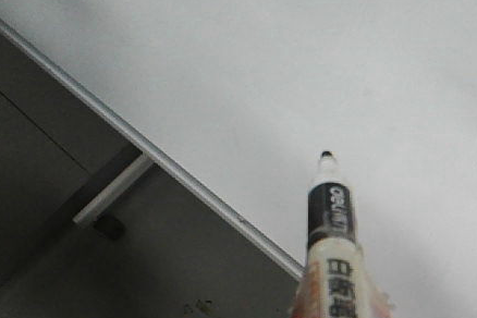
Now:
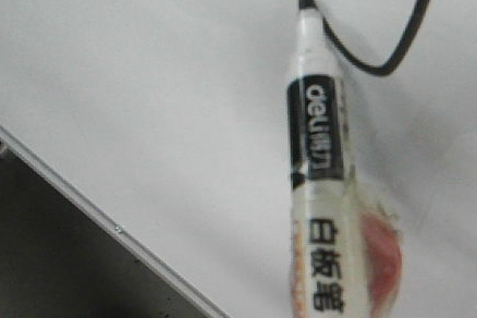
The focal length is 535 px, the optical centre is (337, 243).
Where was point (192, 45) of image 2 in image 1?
[348, 69]
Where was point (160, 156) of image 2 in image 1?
[302, 148]
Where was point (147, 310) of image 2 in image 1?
out of view
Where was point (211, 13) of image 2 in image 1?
[366, 50]
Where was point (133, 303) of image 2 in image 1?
out of view
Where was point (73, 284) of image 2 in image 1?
out of view
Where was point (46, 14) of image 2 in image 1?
[247, 60]
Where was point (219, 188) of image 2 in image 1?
[341, 164]
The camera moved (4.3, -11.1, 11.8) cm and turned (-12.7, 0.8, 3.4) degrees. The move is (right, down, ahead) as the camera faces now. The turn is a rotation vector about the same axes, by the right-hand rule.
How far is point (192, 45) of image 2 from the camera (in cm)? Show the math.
Match in image 1: (348, 69)
Lens distortion: small
Without the rotation = (348, 69) rotated by (12.7, -0.8, -3.4) degrees = (326, -75)
Parallax in x = 326 - 192 = 134 px
Pixels from centre = 326 - 337 = -11 px
Depth = (focal length * move right - pixels from centre * move ahead) / parallax = (535 * 4.3 - (-11) * 11.8) / 134 = (2300.5 - (-129.8)) / 134 = 2430.3 / 134 = 18.1 cm
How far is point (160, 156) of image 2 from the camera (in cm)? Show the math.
Match in image 1: (302, 148)
Lens distortion: small
Without the rotation = (302, 148) rotated by (12.7, -0.8, -3.4) degrees = (282, 21)
Parallax in y = 21 - 156 = -135 px
Pixels from centre = 21 - 243 = -222 px
Depth = (focal length * move down - pixels from centre * move ahead) / parallax = (535 * (-11.1) - (-222) * 11.8) / (-135) = (-5938.5 - (-2619.6)) / (-135) = -3318.9 / (-135) = 24.6 cm
